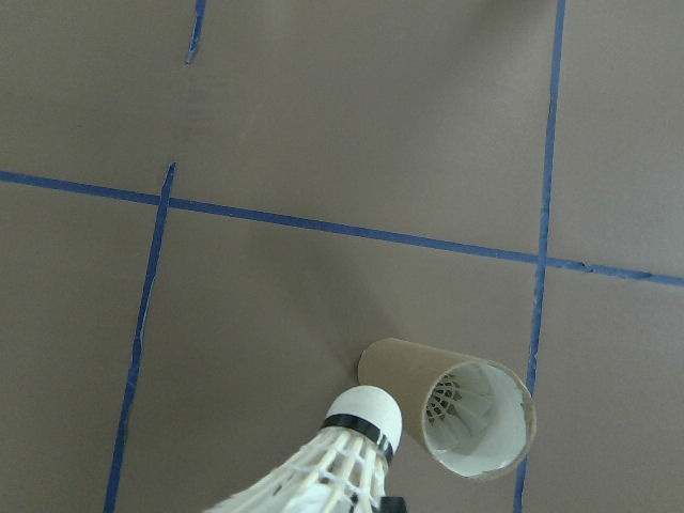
- How far off is the spot at (539,414) from whoever took this picture? [millimeters]
- 517 millimetres.
- the depth at the spot at (325,280)? [millimeters]
- 504 millimetres.
- Let me know the depth of the spot at (235,451). [millimeters]
- 478 millimetres.
- Depth to the spot at (468,419), please. [millimeters]
- 336 millimetres.
- In this picture, how far from the camera is the spot at (395,109)? [millimeters]
- 529 millimetres.
- Depth estimate for the spot at (199,465), please. [millimeters]
- 473 millimetres.
- What's the spatial distance between the spot at (235,451) and the spot at (468,419)? [millimeters]
- 246 millimetres.
